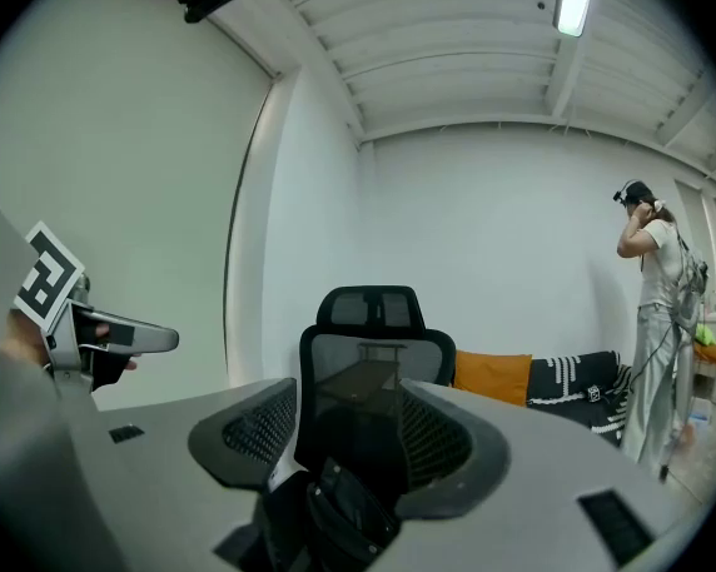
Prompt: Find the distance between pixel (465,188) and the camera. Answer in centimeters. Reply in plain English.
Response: The depth is 145.6 cm.

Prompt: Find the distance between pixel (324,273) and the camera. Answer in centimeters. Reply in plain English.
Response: Approximately 107.2 cm.

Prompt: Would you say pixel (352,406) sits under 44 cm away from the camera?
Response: No.

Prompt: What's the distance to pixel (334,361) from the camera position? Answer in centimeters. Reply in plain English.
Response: 65.2 cm.

